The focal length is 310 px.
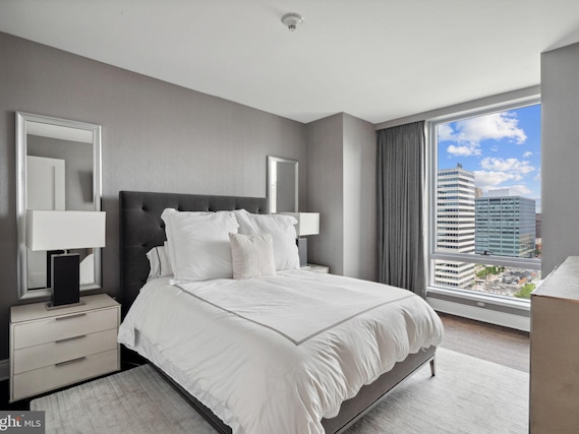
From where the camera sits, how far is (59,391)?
2271 mm

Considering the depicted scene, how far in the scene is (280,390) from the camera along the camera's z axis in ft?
4.20

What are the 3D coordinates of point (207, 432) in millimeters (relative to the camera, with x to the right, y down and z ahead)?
(-482, 1268, 1850)

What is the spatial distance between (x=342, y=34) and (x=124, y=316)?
9.74 ft

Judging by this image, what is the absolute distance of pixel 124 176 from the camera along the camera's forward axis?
9.66 feet

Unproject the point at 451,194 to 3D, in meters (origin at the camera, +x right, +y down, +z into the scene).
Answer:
(2.15, -0.30, 4.05)

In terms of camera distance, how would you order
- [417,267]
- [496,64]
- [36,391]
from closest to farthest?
[36,391], [496,64], [417,267]

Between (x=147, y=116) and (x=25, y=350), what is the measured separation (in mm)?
2134

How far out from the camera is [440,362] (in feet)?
8.80

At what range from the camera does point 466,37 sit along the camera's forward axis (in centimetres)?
231

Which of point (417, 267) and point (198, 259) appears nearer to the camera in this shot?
point (198, 259)

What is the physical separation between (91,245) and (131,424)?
1288 mm

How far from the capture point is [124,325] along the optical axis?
2.48 m

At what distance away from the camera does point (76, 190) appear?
2.68 metres

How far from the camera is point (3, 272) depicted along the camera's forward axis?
2404 mm

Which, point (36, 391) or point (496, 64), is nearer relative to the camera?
point (36, 391)

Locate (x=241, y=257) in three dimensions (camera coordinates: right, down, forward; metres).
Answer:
(-0.39, 0.34, 2.60)

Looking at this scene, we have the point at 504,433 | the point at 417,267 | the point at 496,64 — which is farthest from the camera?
the point at 417,267

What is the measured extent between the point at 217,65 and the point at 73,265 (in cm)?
206

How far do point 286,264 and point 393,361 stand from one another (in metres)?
1.44

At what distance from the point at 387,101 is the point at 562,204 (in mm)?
2057

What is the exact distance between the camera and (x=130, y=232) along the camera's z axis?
2790 millimetres

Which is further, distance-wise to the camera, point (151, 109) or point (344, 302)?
point (151, 109)
